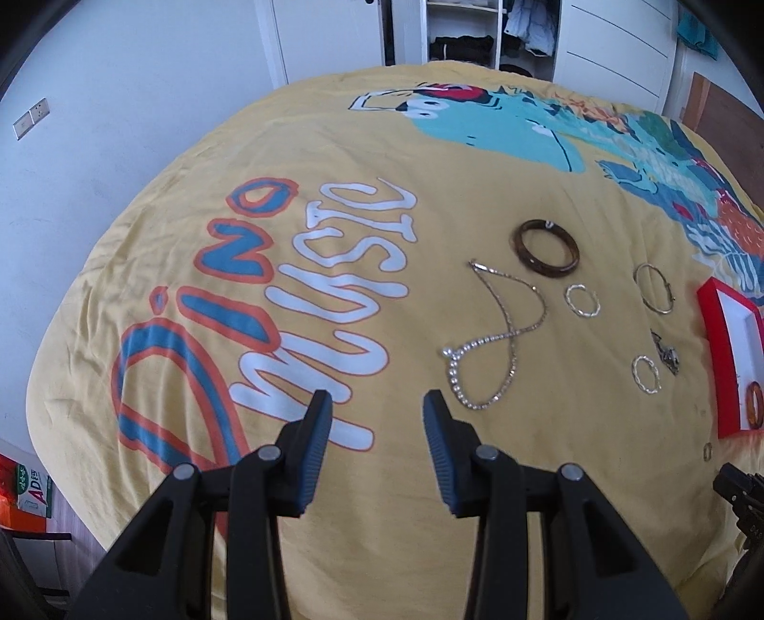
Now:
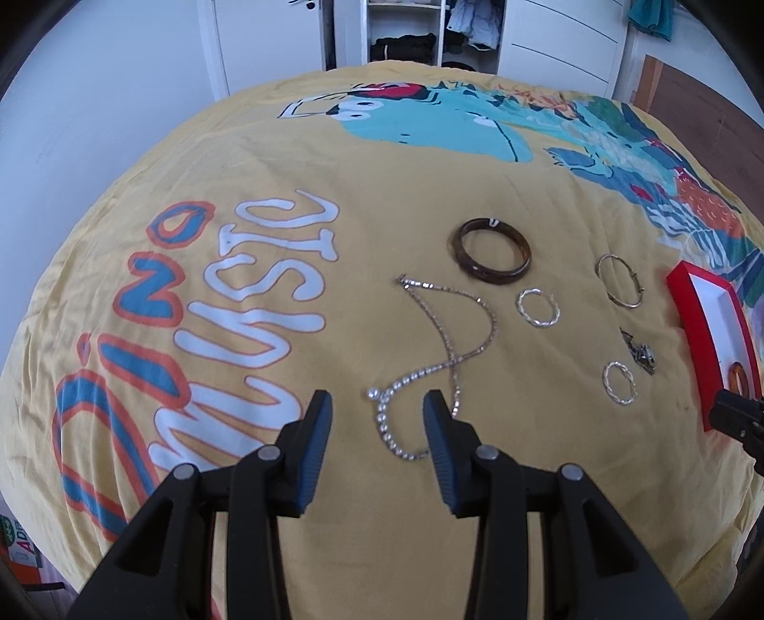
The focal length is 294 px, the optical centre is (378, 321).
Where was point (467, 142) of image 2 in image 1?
[527, 149]
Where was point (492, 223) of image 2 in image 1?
[548, 225]
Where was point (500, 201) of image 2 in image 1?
[555, 206]
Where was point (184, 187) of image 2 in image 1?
[263, 164]
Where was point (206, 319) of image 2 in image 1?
[296, 279]
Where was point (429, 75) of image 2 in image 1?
[489, 78]
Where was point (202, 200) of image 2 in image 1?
[284, 177]
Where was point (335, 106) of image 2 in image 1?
[404, 103]
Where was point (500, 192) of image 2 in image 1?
[555, 198]
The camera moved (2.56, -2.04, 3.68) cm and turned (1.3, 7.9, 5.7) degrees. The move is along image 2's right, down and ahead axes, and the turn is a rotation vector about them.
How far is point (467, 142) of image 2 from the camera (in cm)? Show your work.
Match in image 1: (527, 149)
Lens distortion: too large to triangulate
Depth by eye ≈ 37.0 cm
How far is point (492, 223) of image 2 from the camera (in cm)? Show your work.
Match in image 1: (548, 225)
Lens distortion: too large to triangulate
Depth by eye ≈ 25.7 cm
